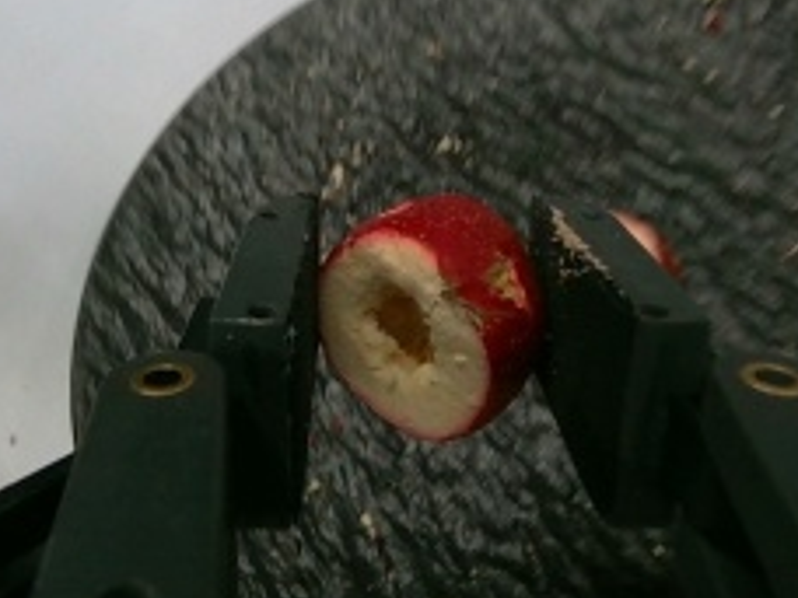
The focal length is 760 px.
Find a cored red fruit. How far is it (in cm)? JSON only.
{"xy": [428, 312], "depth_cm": 9.2}
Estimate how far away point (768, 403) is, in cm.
6.6
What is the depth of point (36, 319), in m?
0.235
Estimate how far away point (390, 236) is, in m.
0.094
